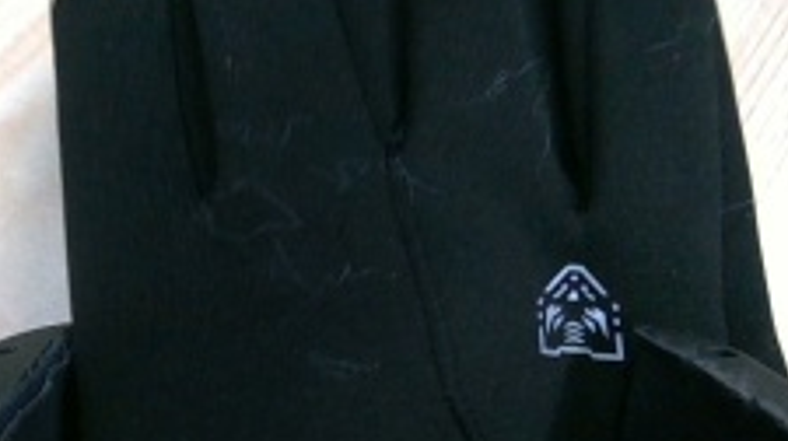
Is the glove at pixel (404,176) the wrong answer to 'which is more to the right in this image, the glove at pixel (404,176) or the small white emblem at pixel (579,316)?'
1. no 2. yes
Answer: 2.
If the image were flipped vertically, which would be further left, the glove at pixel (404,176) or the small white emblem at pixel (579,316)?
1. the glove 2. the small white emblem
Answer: 1.
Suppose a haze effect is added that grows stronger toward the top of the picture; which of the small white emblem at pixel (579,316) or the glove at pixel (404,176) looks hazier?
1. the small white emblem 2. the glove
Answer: 2.
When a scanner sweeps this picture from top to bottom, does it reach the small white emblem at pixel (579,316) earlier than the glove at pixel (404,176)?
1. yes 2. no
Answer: 2.
